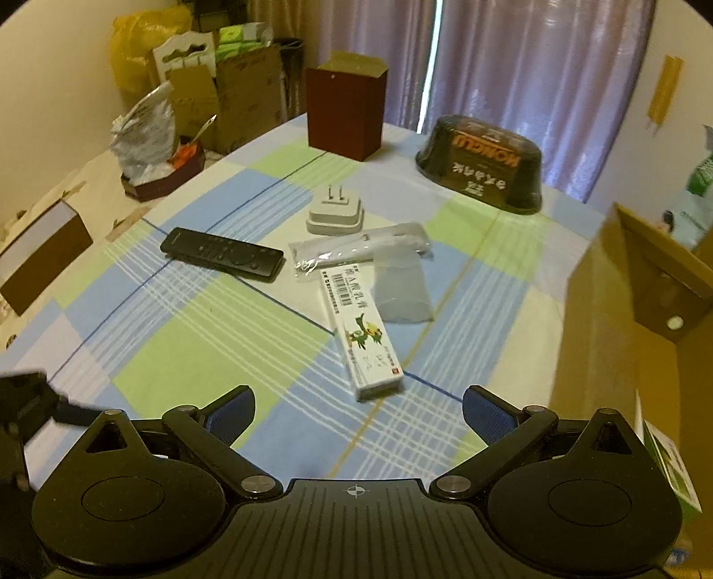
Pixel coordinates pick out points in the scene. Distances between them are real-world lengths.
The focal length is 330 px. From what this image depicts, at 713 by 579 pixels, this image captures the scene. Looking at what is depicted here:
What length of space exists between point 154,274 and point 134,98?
1.389 metres

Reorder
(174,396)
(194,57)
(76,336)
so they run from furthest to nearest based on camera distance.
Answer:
1. (194,57)
2. (76,336)
3. (174,396)

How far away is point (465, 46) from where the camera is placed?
3.207 ft

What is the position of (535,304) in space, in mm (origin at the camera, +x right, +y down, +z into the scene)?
(199, -4, 332)

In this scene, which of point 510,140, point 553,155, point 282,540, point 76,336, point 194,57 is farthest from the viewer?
point 553,155

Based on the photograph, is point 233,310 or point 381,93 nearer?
point 233,310

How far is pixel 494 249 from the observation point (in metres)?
0.381

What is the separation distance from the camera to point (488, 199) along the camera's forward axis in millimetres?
433

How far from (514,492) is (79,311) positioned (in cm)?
43.1

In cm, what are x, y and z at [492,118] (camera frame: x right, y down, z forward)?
(57.4, -80.0, 115.3)

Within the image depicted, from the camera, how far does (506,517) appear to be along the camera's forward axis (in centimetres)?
4.5

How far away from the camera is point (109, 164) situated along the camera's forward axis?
1041 mm

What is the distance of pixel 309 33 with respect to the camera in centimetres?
121.2

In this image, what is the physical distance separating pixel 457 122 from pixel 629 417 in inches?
17.29

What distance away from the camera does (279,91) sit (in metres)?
1.164

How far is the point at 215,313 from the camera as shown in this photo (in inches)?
12.08

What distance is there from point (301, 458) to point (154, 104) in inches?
44.98

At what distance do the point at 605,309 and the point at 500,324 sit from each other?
116 mm

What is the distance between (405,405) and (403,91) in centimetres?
144.6

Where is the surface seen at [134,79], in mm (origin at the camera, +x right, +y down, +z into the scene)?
(-954, -988, 937)

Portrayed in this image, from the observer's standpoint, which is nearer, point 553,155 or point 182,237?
point 182,237

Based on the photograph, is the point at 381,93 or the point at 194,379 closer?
the point at 194,379

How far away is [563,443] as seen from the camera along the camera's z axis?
2.92 inches
